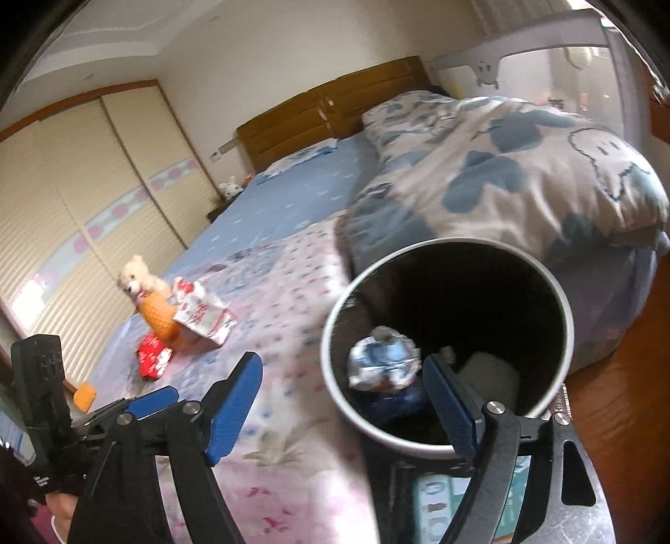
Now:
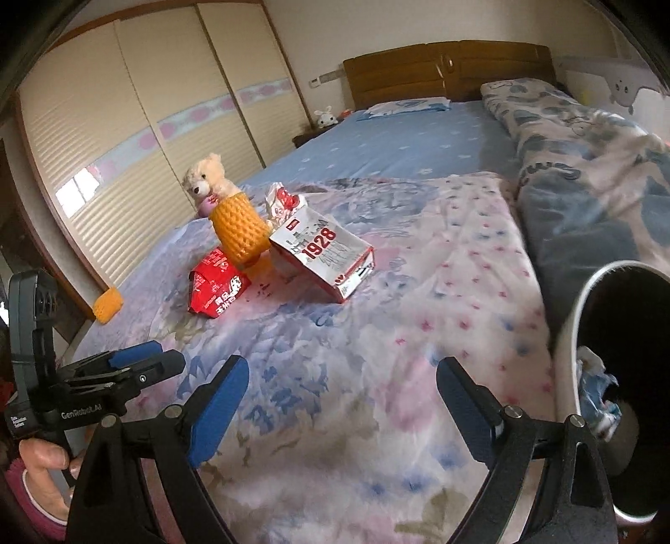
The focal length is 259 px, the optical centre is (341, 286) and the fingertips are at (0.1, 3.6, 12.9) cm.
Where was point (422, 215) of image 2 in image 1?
[271, 273]
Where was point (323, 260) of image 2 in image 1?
[202, 324]
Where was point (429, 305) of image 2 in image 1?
[260, 333]
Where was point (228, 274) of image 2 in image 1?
[160, 348]
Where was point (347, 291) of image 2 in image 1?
[220, 338]
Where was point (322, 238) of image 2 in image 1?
[200, 311]
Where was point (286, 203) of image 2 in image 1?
[186, 290]
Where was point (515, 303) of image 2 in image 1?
[312, 315]
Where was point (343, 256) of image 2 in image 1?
[211, 319]
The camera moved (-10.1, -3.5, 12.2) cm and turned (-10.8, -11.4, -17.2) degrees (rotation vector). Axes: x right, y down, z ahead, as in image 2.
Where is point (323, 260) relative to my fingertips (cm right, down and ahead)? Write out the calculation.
In image 1: (202, 324)
Lens distortion: too large to triangulate
Estimated depth ≈ 20.4 cm
Right of the camera = (x - centre x) * depth / focal length = (323 - 341) * 20.4 / 259 = -1.4 cm
Down from the camera = (y - centre y) * depth / focal length = (260 - 286) * 20.4 / 259 = -2.0 cm
Offset = (right, down, depth) - fingertips = (-1.4, -2.0, 20.4) - (0.1, 3.6, 12.9) = (-1.5, -5.6, 7.5) cm
Is that point where the fingertips would close? no
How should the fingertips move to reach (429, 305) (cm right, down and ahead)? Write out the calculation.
In image 1: (260, 333)
Lens distortion: too large to triangulate
Estimated depth ≈ 18.0 cm
Right of the camera ≈ 6.5 cm
Down from the camera ≈ 1.3 cm
Offset = (right, down, depth) - fingertips = (6.5, 1.3, 18.0) - (0.1, 3.6, 12.9) = (6.4, -2.3, 5.1) cm
Is that point where the fingertips would close? no
